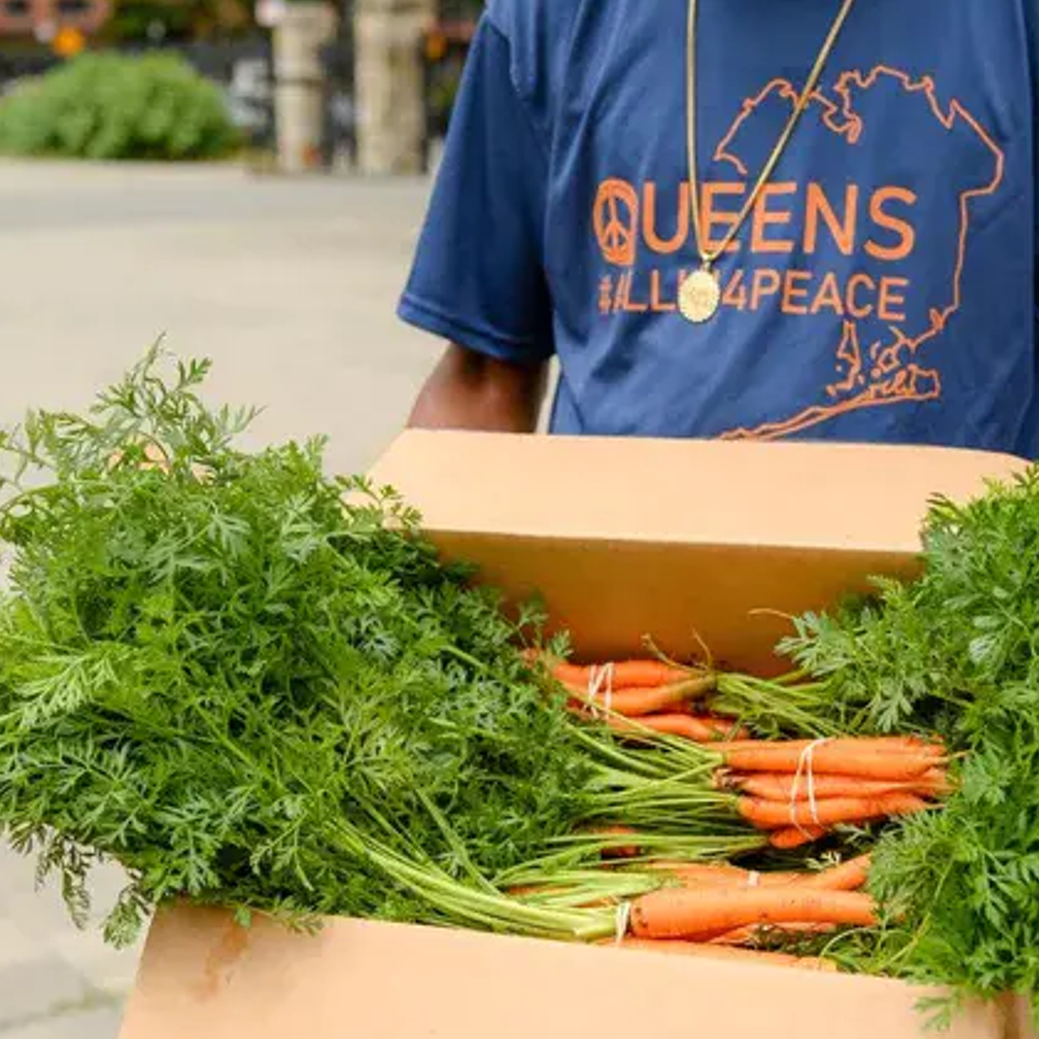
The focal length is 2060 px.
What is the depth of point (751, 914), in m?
1.66
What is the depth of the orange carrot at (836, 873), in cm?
165.9
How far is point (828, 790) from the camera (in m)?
1.73
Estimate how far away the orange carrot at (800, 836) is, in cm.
176.4
